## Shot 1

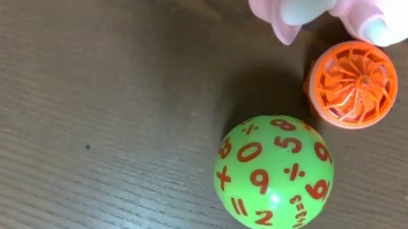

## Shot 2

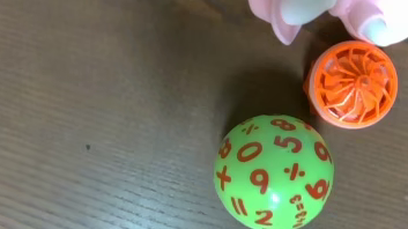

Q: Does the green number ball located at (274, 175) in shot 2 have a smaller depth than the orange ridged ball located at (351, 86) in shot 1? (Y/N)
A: Y.
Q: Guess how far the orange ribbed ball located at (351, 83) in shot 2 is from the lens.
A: Around 8.6in.
